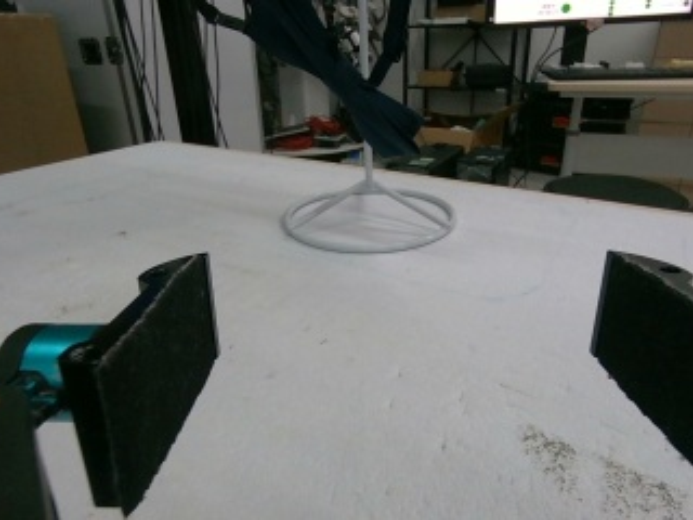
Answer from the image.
(1) whether pixel [133, 269] is farther from the viewer than the dark strap at [330, 55]
True or false?
Solution: True
(2) distance pixel [66, 46] and the dark strap at [330, 55]
Answer in mm.
Solution: 2464
(3) Range to pixel [414, 42] (mm)?
Solution: 3126
(4) I'd like the distance from the camera to pixel [408, 319]. Answer in mm.
Solution: 244
(5) Which of pixel [66, 46] and pixel [490, 404] is the camera farther from?
Solution: pixel [66, 46]
(6) In this image, which is closer: pixel [637, 211] or pixel [219, 178]?
Solution: pixel [637, 211]
(7) Roughly how far is pixel [490, 404] from pixel [133, 269] in the actual scene (mm)?
Solution: 238
